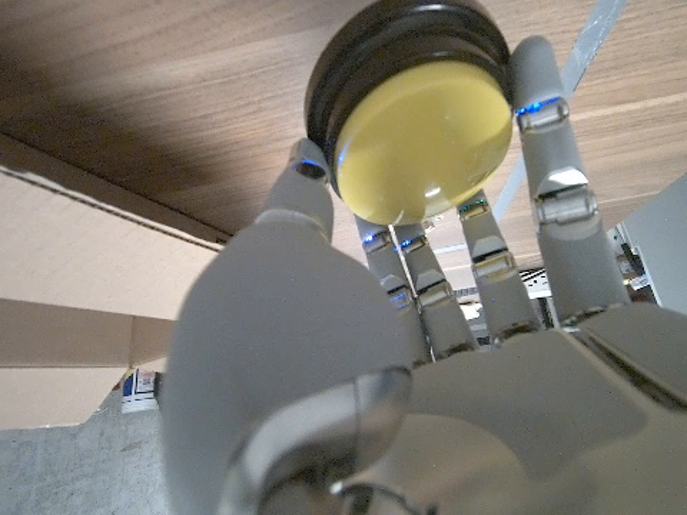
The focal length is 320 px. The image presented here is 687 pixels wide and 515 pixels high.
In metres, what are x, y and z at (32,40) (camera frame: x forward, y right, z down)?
(0.178, -0.152, -0.098)

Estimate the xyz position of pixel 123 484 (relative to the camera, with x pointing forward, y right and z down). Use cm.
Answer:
(124.2, -81.6, 78.6)

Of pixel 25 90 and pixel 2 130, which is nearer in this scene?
pixel 25 90

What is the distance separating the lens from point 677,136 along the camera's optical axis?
0.925 ft

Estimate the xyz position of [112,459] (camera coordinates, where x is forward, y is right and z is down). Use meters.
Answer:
(1.223, -0.840, 0.687)

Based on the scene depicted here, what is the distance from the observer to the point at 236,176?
0.285 meters

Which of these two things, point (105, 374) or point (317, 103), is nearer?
point (317, 103)

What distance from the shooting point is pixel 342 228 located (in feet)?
1.273

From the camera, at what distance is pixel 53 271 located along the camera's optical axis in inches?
7.40

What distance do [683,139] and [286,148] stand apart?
0.381 meters

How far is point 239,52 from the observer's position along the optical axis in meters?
0.188

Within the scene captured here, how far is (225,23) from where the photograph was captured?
0.174m

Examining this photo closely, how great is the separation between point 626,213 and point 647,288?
53.06 inches

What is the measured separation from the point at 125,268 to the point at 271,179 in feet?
0.432

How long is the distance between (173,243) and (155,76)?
0.291ft

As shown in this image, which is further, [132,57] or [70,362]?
[70,362]

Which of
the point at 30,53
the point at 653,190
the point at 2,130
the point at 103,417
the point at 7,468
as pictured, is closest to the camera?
the point at 30,53

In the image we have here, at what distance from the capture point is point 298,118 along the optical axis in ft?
0.761

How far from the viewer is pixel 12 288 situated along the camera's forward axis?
7.57 inches

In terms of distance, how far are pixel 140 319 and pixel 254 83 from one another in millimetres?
372

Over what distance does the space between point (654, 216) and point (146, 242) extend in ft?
6.370

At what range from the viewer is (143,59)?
18.9 centimetres

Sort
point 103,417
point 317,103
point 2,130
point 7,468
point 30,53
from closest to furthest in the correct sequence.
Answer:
point 317,103
point 30,53
point 2,130
point 7,468
point 103,417
